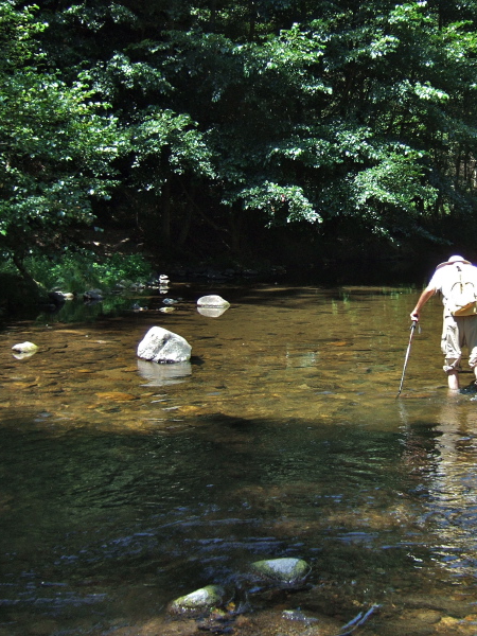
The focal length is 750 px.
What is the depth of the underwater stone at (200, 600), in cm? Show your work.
Edges: (170, 611), (224, 590)
True size ≈ 28.4 cm
Size in pixels = √((224 - 170)² + (611 - 590)²) = 58 px
Distance = focal length · true size / size in pixels = 750 · 28.4 / 58 = 367.2 cm
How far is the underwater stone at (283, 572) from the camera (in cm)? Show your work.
Edges: (250, 570), (310, 570)
True size ≈ 31.3 cm
Size in pixels = 310 - 250 = 60 px
Distance = focal length · true size / size in pixels = 750 · 31.3 / 60 = 391.2 cm
